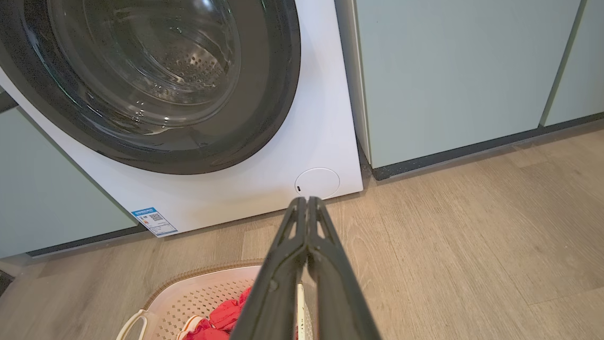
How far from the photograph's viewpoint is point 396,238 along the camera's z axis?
58.9 cm

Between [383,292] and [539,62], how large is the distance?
573 mm

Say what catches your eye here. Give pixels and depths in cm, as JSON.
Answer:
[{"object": "basket", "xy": [178, 300], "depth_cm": 48.7}]

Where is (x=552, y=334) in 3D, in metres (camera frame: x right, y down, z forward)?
(0.395, 0.260, 0.391)

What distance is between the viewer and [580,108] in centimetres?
59.7

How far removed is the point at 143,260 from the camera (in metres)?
0.74

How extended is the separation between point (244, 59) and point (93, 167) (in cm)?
42.7

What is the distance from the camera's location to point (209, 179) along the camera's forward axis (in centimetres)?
60.8

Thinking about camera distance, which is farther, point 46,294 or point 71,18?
point 46,294

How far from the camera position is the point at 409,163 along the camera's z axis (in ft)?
2.14

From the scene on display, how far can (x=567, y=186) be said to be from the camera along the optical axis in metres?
0.57

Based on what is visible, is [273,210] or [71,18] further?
[273,210]

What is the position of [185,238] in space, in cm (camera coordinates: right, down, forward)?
(-33.5, 19.7, 75.6)

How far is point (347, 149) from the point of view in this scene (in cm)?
58.8

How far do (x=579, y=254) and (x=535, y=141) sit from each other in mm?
345

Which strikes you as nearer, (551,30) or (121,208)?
(551,30)

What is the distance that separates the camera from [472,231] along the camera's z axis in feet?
1.82

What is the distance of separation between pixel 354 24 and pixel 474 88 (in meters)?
0.30
